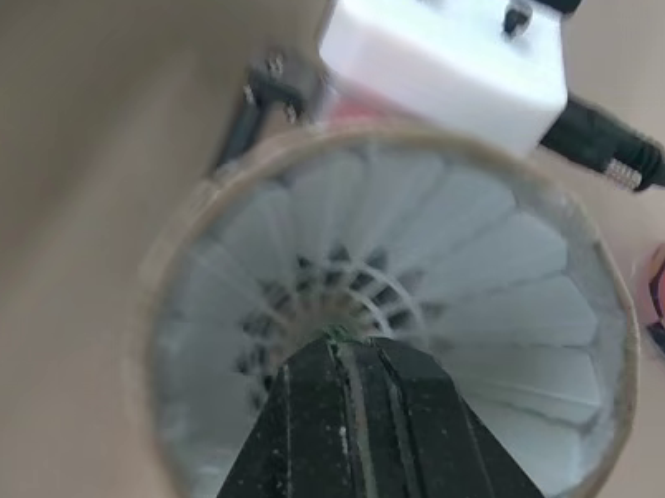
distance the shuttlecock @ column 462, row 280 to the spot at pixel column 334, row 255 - 2.2 centimetres
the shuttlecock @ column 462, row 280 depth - 11.1 centimetres
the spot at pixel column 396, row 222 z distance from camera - 11.1 centimetres
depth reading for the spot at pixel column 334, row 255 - 11.2 centimetres
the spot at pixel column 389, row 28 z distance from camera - 11.0 centimetres
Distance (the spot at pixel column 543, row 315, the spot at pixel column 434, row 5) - 5.8 centimetres
